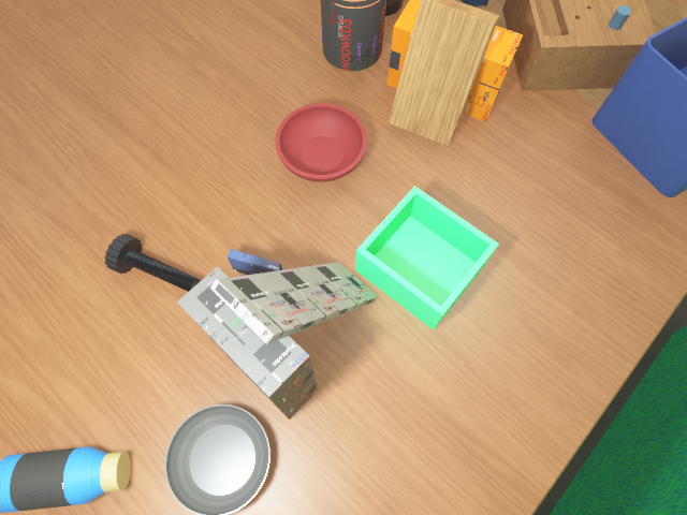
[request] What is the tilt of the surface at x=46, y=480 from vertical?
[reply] 85°
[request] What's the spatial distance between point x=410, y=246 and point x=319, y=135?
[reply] 17.0 centimetres
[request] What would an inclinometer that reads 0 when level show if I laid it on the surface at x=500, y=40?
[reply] 0°
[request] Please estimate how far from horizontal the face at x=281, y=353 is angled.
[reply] 0°
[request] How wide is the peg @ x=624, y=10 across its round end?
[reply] 1.5 centimetres
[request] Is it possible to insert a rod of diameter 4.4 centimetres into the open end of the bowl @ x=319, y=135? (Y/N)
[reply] Y
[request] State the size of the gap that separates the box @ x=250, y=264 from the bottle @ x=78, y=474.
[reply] 18.8 centimetres
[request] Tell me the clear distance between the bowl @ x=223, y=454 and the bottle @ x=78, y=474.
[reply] 3.4 centimetres
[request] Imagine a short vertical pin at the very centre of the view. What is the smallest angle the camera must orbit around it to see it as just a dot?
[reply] 24°
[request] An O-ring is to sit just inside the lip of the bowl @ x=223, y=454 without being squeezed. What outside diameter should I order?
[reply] 8.5 centimetres
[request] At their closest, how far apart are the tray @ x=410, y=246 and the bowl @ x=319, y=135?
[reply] 6.8 centimetres
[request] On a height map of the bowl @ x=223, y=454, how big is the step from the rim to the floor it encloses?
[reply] 1.8 centimetres
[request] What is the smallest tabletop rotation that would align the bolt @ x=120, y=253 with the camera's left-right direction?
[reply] 24°
